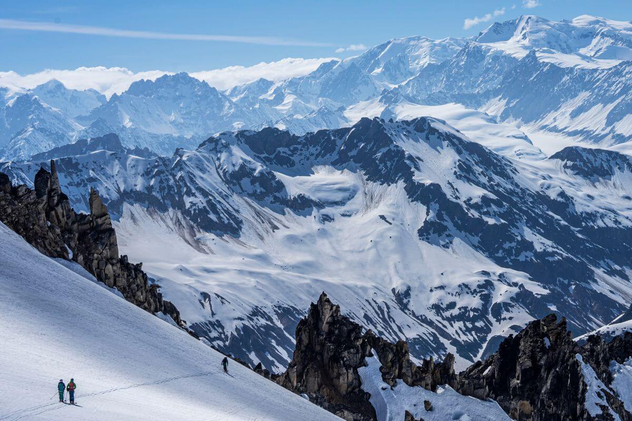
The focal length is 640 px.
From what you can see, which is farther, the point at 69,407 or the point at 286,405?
the point at 286,405

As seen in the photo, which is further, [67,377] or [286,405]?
[286,405]

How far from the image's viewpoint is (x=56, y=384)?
176 feet

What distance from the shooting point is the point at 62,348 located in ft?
211

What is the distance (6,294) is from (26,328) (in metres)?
8.14

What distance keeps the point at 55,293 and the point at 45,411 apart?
3095cm

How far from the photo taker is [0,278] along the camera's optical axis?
74438 millimetres

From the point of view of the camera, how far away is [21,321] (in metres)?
67.2

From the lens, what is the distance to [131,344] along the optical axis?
2867 inches

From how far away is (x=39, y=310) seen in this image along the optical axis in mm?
71125

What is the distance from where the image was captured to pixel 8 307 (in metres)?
69.2

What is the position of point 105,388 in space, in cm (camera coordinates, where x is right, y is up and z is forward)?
(-1887, -1599, 5756)

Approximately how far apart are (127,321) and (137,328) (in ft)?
5.09

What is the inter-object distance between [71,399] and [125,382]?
434 inches

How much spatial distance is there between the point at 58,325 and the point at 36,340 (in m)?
5.96

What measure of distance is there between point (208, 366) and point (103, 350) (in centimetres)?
1472

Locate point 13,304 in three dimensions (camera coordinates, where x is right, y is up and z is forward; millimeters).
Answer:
(-33001, -10329, 70125)

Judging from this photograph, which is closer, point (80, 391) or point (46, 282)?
point (80, 391)

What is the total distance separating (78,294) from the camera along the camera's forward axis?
79.8m

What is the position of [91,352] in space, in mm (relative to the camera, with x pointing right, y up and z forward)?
(-22967, -14566, 65625)

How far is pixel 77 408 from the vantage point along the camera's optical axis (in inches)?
1991
